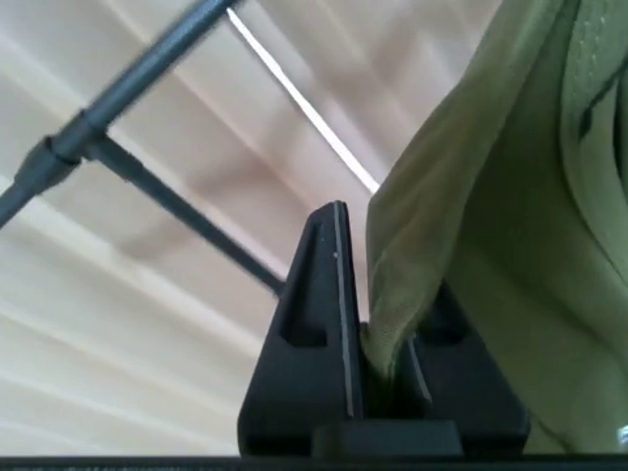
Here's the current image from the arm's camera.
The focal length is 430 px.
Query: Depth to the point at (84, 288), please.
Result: Around 69.3 centimetres.
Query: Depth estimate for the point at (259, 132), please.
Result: Around 58.2 centimetres.
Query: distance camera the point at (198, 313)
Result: Around 77.6 centimetres.
